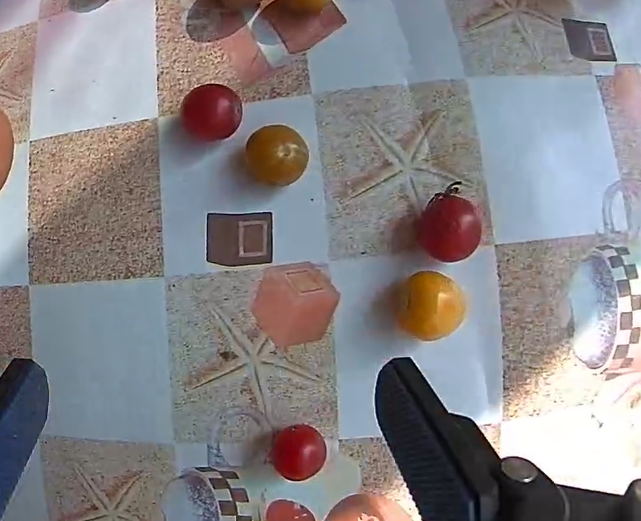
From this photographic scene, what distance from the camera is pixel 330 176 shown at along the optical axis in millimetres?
191

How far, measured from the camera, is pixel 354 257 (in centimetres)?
18.9

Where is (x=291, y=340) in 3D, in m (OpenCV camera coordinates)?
(-0.010, 0.029, 0.187)

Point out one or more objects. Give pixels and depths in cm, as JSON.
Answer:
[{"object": "red tomato", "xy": [299, 451], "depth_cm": 16.8}]

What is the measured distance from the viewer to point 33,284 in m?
0.194

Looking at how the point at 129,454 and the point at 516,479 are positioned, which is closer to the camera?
the point at 516,479

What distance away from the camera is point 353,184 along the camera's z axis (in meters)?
0.191

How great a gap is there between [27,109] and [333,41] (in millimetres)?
143

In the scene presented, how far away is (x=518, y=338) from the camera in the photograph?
0.183m

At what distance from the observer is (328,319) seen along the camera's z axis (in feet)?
0.614

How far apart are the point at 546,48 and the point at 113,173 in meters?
0.193

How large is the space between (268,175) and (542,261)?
0.360 feet

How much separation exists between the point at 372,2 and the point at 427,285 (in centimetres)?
12.0

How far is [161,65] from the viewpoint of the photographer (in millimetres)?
199

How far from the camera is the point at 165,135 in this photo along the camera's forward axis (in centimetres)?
19.6

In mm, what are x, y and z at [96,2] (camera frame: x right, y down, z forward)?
(-102, -124, 203)

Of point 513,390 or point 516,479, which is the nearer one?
point 516,479

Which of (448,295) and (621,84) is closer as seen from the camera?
(448,295)
